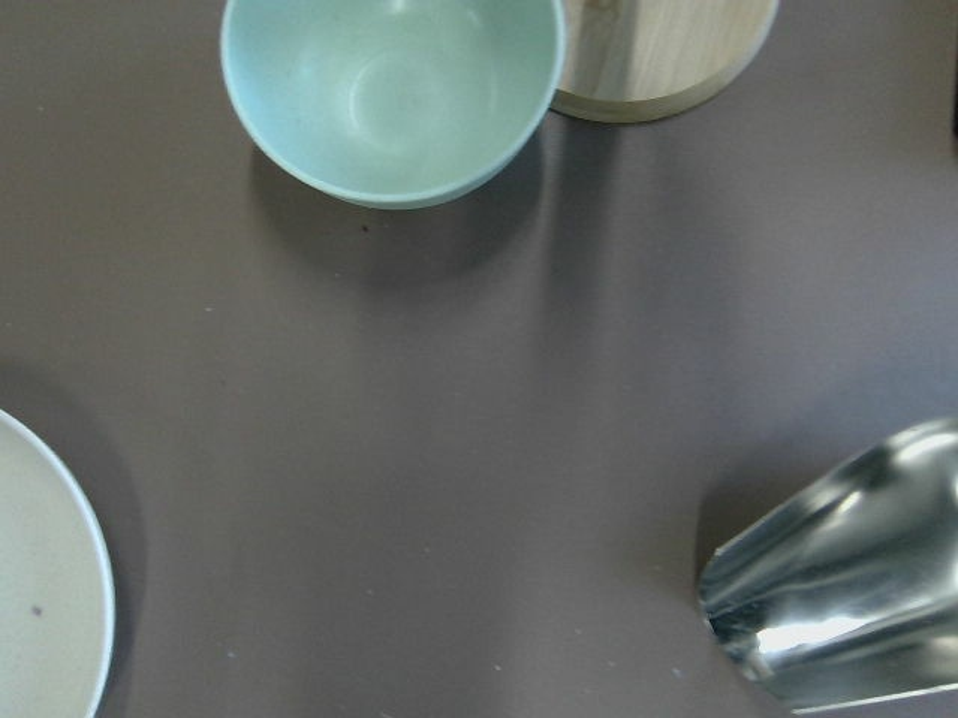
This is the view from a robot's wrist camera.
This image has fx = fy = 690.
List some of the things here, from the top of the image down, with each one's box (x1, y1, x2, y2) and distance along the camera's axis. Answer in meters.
- light blue bowl: [222, 0, 564, 208]; 0.316 m
- round wooden board: [552, 0, 778, 123]; 0.312 m
- white plate: [0, 411, 115, 718]; 0.299 m
- shiny metal cup: [699, 420, 958, 712]; 0.273 m

